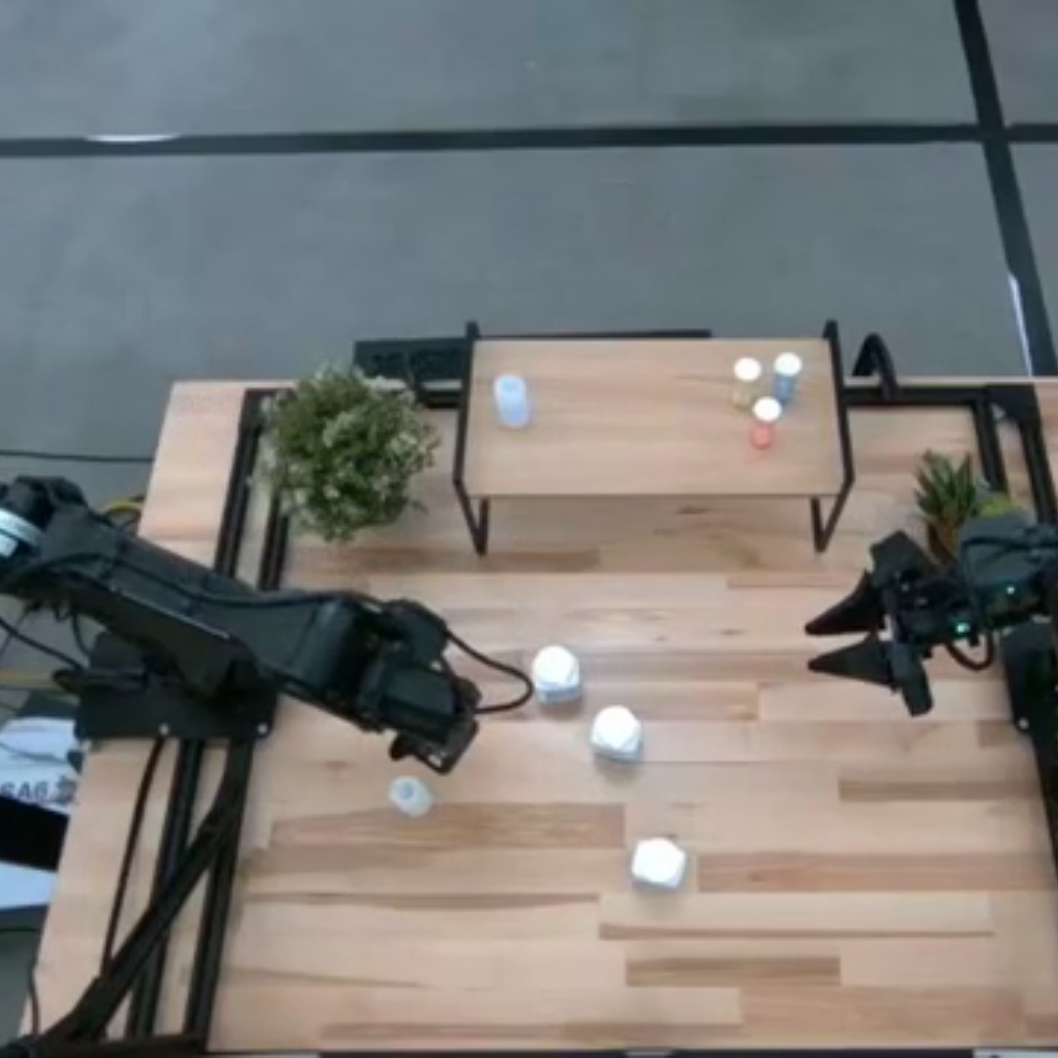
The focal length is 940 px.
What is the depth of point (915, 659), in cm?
75.1
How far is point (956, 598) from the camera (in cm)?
78.2
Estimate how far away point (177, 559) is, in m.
0.66
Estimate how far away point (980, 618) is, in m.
0.79
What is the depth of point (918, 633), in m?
0.80
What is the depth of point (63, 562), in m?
0.63
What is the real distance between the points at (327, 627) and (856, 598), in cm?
46.5
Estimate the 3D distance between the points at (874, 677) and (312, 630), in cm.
46.5
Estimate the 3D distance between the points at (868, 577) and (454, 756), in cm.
40.7
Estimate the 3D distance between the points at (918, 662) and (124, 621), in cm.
66.7
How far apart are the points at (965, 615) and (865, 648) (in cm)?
8.7
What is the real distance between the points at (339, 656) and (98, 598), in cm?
25.0
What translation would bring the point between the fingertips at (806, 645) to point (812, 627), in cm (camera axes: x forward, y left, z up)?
1.9, -0.9, 1.4
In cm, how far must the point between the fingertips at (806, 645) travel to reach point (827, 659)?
4.1
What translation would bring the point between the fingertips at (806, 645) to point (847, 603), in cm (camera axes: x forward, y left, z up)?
0.4, -3.9, 3.7
